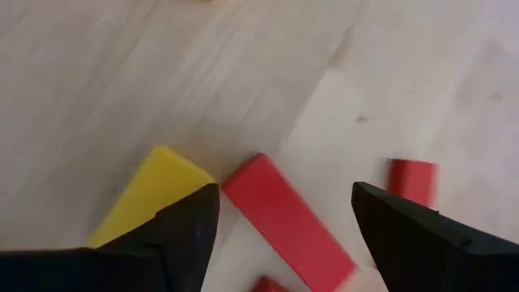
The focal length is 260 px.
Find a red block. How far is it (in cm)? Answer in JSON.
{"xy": [268, 199], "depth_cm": 13.9}
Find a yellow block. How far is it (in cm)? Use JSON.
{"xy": [170, 178], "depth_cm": 11.0}
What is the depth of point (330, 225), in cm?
16.4
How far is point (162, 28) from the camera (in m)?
0.135
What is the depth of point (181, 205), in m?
0.082
